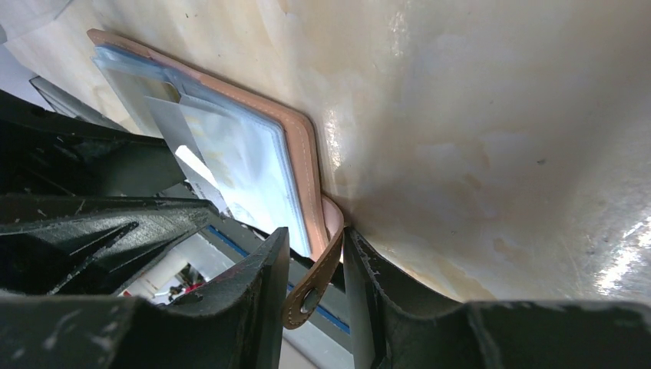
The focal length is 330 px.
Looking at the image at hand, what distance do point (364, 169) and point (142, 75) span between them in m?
0.122

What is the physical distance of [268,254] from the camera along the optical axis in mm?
107

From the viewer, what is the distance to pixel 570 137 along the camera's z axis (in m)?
0.062

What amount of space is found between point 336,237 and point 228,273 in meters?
0.055

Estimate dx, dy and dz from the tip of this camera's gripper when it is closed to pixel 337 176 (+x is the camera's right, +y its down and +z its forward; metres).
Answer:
(0.008, -0.024, -0.023)

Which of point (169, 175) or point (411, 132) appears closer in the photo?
point (411, 132)

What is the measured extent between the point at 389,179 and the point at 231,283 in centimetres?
5.6

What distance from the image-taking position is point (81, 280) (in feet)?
0.507

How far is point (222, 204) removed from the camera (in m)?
0.199

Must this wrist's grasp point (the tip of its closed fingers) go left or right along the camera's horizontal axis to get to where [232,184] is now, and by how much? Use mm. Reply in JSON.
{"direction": "left", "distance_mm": 45}

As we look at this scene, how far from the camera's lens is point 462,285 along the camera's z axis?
4.69 inches

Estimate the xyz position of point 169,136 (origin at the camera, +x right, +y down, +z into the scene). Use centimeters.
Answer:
(-7.9, -2.5, 16.7)

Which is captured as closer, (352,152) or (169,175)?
(352,152)

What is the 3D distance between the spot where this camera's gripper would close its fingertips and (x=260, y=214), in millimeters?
42

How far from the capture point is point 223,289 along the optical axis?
3.14 inches

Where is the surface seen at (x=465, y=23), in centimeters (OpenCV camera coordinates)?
(2.6, -3.0, 6.1)

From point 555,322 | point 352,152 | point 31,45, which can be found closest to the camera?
point 555,322

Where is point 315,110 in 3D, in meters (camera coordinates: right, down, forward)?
(-0.003, -0.025, 0.108)

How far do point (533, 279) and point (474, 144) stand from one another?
4.6cm

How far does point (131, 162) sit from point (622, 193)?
0.199m

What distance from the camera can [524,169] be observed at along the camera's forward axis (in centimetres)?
7.3

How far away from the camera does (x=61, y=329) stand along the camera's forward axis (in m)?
0.031

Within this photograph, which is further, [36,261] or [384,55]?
[36,261]

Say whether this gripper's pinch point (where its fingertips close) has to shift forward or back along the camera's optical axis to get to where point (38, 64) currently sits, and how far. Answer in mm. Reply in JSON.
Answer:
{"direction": "forward", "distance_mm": 277}

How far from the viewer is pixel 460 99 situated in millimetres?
72

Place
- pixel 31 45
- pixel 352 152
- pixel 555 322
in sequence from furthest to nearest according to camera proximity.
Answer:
pixel 31 45
pixel 352 152
pixel 555 322

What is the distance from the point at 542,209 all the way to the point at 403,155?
37 mm
